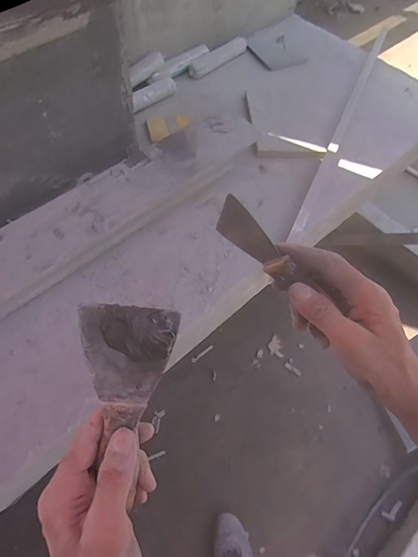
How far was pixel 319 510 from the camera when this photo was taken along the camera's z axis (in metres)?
1.377

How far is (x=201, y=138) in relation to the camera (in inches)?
39.69

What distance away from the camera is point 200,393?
4.989 ft

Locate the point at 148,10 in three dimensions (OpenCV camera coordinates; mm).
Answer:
(-176, -777, 1115)

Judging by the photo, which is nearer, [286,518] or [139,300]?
[139,300]

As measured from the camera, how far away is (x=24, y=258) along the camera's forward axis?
2.532 feet

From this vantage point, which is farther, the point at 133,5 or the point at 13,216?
the point at 133,5

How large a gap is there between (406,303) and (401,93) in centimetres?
99.2

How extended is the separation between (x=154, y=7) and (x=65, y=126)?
582 mm

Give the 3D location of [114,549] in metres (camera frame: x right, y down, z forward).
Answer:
(-0.061, 0.175, 0.241)

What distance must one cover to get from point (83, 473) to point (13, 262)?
60.4 cm

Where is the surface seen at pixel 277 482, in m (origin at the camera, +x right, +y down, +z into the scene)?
(0.256, 0.766, 1.417)

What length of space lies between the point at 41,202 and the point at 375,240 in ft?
5.034

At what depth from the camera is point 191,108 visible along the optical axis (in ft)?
3.841

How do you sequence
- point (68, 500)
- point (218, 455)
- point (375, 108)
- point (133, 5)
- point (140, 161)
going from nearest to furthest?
point (68, 500)
point (140, 161)
point (133, 5)
point (375, 108)
point (218, 455)

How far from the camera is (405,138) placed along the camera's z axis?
1.292 m

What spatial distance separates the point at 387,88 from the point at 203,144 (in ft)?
2.630

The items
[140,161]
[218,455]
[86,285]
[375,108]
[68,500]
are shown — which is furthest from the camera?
[218,455]

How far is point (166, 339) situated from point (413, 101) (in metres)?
1.446

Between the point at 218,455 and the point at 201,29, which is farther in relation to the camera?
the point at 218,455

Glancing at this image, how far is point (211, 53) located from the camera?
134.2 cm

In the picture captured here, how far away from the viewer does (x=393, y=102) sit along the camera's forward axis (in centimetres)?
132.2

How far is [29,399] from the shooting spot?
0.707 m
